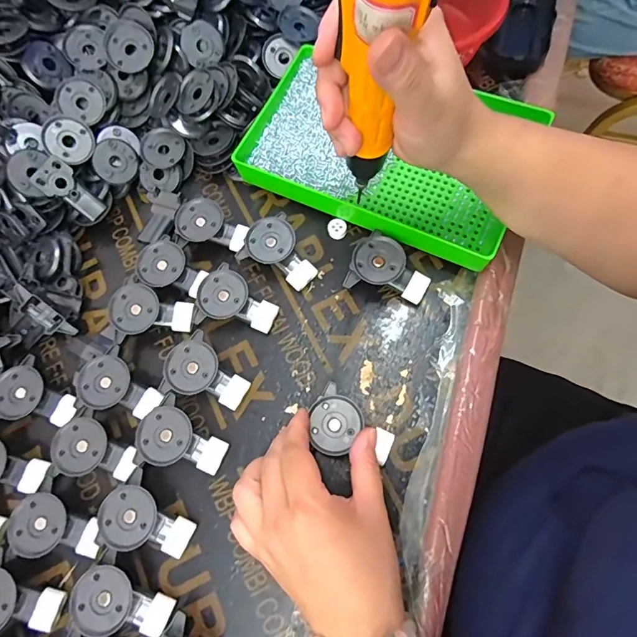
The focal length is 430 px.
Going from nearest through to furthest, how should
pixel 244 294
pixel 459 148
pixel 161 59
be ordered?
1. pixel 459 148
2. pixel 244 294
3. pixel 161 59

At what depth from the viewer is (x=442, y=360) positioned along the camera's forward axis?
356 mm

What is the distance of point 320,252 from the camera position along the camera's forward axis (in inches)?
15.78

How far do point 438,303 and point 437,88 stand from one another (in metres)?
0.183

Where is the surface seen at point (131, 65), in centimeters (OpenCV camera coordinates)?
(-17.2, -23.3, 39.8)

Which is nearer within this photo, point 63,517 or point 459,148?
point 459,148

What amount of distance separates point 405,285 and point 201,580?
27.9 cm

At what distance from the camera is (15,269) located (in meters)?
0.400

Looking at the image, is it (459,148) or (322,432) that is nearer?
(459,148)

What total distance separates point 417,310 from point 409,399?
76 millimetres

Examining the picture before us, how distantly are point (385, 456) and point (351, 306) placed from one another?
0.129m

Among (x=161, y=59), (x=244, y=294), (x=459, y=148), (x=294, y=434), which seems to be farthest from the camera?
(x=161, y=59)

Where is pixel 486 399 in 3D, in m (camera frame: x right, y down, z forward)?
(0.131, 0.063, 0.338)

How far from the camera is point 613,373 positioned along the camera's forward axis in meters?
1.052

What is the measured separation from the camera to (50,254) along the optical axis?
39.8 cm

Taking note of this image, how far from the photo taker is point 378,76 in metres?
0.213

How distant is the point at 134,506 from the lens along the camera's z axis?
0.321 metres

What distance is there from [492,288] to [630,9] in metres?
0.659

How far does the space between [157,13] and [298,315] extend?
31.6 cm

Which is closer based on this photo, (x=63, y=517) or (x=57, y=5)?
(x=63, y=517)

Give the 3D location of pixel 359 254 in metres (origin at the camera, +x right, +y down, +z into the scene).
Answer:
(0.034, -0.054, 0.366)

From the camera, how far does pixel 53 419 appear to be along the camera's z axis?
1.191 feet

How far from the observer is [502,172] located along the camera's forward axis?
290mm
